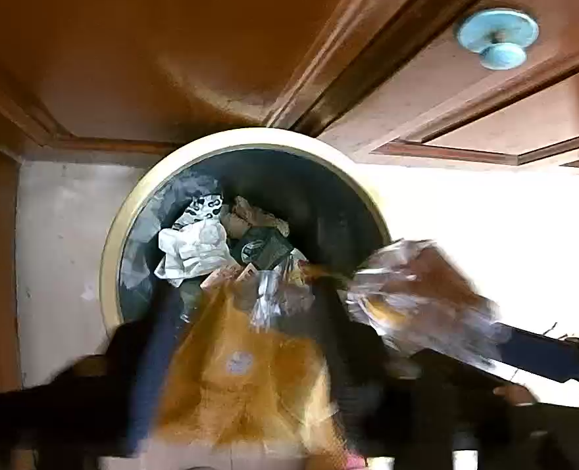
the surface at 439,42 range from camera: 158 millimeters
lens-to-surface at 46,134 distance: 321 millimeters
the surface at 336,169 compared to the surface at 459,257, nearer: The surface at 336,169
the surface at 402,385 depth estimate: 82 millimeters
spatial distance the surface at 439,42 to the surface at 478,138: 281 millimeters
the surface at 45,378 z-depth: 432 millimeters
